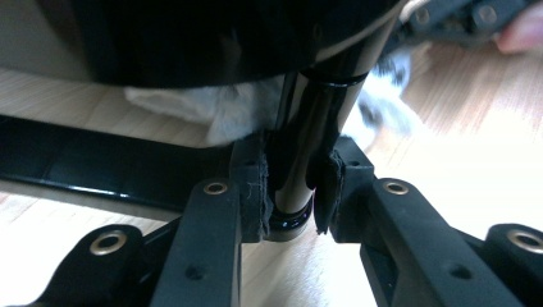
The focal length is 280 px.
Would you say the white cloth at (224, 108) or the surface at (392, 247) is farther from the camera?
I'd go with the white cloth at (224, 108).

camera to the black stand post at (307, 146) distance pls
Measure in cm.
It's about 7.7 centimetres away.

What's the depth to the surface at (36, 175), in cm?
Depth: 11.5 centimetres.

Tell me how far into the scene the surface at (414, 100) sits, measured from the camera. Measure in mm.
It's about 165 millimetres away.

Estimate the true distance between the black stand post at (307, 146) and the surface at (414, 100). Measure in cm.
Around 11.9 centimetres.

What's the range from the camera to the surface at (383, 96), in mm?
About 129 millimetres.

